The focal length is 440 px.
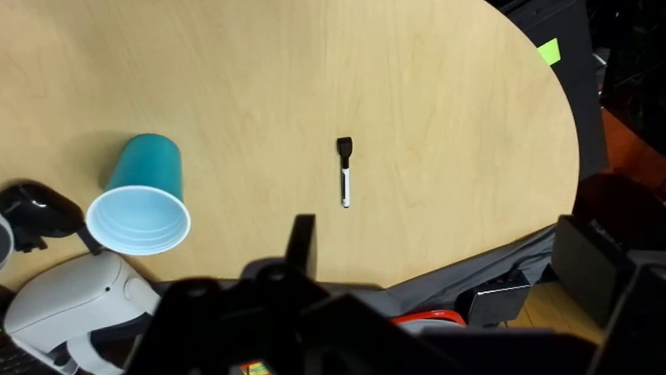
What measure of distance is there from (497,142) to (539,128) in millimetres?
64

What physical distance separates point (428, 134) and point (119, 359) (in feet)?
1.716

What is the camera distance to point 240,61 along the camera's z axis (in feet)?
1.595

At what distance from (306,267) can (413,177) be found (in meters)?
0.540

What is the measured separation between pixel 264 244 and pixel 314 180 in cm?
13.8

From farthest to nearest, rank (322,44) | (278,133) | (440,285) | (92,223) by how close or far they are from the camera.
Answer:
(440,285)
(278,133)
(322,44)
(92,223)

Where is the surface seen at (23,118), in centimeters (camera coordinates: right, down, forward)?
(-32.9, -7.4, 48.4)

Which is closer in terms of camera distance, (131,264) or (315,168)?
(315,168)

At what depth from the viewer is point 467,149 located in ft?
2.074

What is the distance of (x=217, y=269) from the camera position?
2.269ft

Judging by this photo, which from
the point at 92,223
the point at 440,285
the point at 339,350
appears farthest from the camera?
the point at 440,285

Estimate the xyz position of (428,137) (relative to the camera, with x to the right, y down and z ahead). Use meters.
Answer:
(0.132, -0.069, 0.605)

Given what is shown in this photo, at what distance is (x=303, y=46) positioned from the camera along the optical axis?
488 mm

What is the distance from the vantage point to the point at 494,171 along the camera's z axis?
0.672 metres

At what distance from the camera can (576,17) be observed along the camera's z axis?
77.5 cm

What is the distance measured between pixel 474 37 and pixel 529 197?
328 millimetres

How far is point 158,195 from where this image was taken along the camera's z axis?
0.519 m

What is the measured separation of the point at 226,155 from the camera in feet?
1.846

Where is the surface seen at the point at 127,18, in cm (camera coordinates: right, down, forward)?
(-20.1, -16.5, 43.8)

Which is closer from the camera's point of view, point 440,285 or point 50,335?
point 50,335

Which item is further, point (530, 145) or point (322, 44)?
point (530, 145)

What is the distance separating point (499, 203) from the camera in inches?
28.42

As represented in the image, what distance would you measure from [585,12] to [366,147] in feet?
1.686
